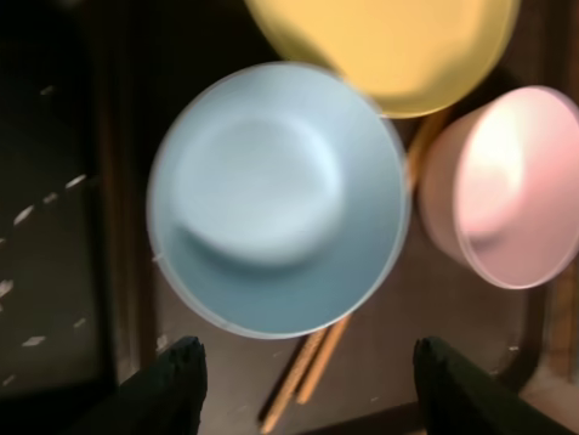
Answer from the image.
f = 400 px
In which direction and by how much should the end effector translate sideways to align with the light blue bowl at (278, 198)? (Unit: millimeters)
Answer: Left 15 mm.
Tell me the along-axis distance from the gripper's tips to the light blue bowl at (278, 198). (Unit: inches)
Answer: 5.1 in.
